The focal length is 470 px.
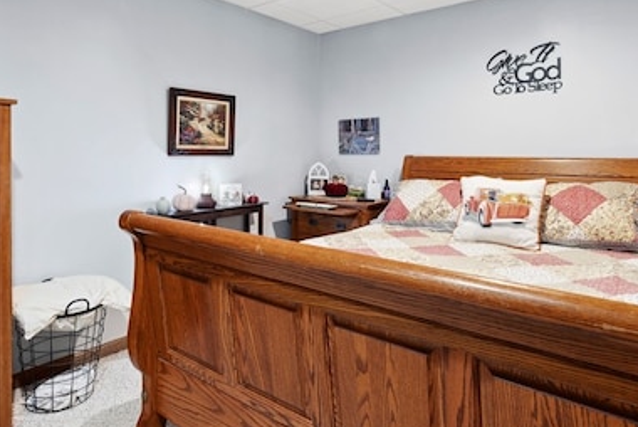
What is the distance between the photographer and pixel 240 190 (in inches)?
143

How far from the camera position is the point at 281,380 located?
1485 mm

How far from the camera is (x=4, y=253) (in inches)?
77.1

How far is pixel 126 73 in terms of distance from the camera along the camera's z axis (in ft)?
9.47

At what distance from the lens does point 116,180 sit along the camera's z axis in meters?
2.92

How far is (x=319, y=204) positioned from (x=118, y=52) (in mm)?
1942

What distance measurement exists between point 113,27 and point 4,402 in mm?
2103

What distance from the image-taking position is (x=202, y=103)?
3.37m

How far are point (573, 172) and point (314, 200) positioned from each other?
6.28 ft

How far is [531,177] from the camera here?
3339 millimetres

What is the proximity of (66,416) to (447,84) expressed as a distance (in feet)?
10.9

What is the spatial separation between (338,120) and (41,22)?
2.61 metres

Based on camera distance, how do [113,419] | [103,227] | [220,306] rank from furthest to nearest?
[103,227]
[113,419]
[220,306]

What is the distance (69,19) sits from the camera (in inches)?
101

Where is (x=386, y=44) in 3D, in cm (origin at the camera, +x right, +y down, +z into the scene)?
(59, -148, 401)

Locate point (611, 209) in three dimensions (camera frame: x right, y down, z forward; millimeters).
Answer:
(1560, -38, 2628)

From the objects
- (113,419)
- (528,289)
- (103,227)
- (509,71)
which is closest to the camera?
(528,289)

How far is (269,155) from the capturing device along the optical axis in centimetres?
401

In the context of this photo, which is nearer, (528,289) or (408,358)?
(528,289)

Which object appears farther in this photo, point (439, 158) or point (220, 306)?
point (439, 158)

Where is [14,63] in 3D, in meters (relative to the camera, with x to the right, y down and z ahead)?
(-1.63, -0.80, 2.35)

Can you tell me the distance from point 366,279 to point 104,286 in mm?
1920

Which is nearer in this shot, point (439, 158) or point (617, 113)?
point (617, 113)
